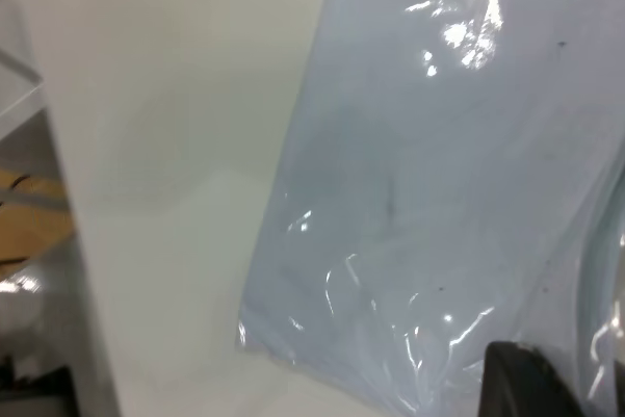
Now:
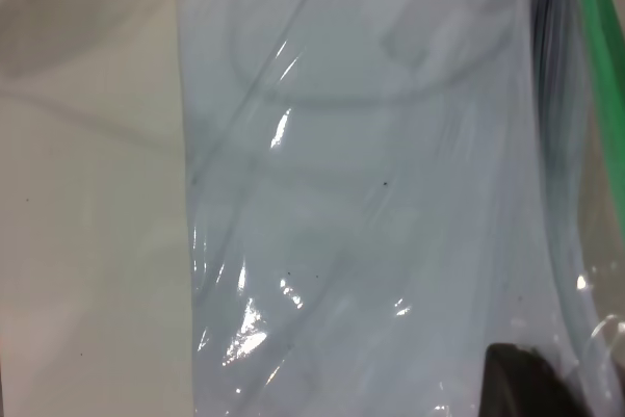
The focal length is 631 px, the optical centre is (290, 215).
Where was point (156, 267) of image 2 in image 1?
[248, 167]
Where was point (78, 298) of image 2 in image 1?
[164, 199]
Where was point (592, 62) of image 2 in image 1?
out of view
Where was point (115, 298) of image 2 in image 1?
[206, 200]
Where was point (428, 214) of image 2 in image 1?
[576, 111]
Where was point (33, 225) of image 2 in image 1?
[102, 119]
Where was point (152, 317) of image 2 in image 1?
[249, 220]
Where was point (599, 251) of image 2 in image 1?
out of view
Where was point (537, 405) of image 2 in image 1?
on the gripper
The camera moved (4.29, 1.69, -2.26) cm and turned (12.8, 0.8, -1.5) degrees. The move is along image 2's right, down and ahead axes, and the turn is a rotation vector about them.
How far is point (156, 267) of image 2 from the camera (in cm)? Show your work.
Same point in image 1: (248, 167)
Lens distortion: small
With the camera's turn undone = (248, 167) rotated by (-12.8, -0.8, 1.5) degrees = (238, 308)
Disparity in x = 238 - 156 = 82 px
Pixels from centre = 238 - 290 = -52 px
Depth = (focal length * move right - pixels from centre * move ahead) / disparity = (631 * 4.29 - (-52) * (-2.26)) / 82 = (2706.99 - 117.52) / 82 = 2589.47 / 82 = 31.6 cm
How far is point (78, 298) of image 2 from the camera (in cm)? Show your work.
Same point in image 1: (164, 199)
Lens distortion: small
With the camera's turn undone = (164, 199) rotated by (-12.8, -0.8, 1.5) degrees = (151, 338)
Disparity in x = 151 - 78 = 73 px
Pixels from centre = 151 - 290 = -139 px
Depth = (focal length * move right - pixels from centre * move ahead) / disparity = (631 * 4.29 - (-139) * (-2.26)) / 73 = (2706.99 - 314.14) / 73 = 2392.85 / 73 = 32.8 cm
